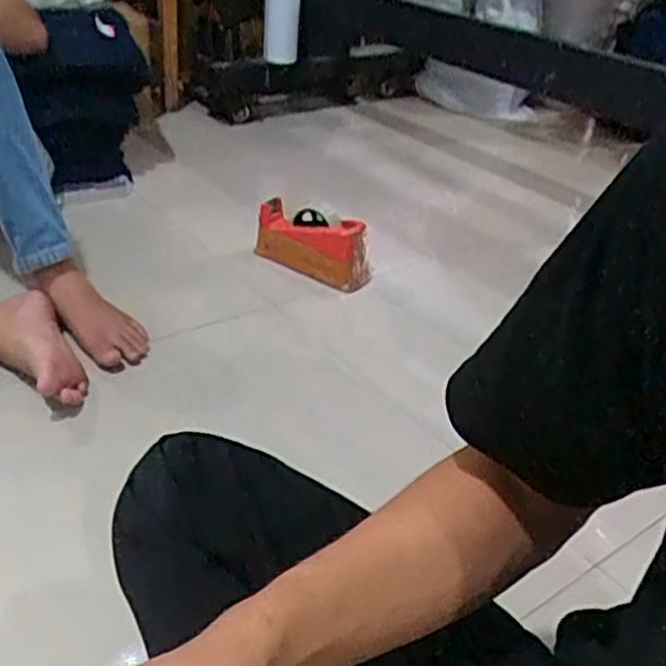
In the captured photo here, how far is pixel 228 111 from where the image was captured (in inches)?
70.52

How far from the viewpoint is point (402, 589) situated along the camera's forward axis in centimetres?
40.2

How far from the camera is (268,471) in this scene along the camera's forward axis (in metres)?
0.603

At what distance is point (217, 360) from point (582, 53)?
4.834ft

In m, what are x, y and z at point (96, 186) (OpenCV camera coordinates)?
(-0.424, -0.263, 1.323)

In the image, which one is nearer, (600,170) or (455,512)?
(455,512)

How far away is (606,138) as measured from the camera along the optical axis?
2.101 meters

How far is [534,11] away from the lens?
6.235 ft

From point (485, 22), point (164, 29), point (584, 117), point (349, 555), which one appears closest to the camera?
point (349, 555)

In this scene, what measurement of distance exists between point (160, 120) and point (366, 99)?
2.137ft

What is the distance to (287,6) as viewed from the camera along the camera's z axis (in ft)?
5.262

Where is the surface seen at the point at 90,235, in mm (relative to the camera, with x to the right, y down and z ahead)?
(-435, -175, 1324)

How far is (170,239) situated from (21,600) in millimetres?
891

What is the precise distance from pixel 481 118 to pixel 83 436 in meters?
1.451

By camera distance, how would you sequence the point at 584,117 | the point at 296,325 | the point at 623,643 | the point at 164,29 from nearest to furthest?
1. the point at 623,643
2. the point at 296,325
3. the point at 164,29
4. the point at 584,117

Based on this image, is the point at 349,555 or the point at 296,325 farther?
the point at 296,325

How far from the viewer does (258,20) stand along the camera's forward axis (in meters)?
1.989

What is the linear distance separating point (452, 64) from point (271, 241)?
3.126ft

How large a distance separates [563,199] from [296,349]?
1.264 m

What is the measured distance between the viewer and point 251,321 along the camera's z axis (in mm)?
1087

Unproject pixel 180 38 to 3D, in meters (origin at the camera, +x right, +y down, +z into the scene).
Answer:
(-0.317, -0.611, 1.540)

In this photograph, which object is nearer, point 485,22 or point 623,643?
point 623,643

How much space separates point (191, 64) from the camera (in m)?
1.649
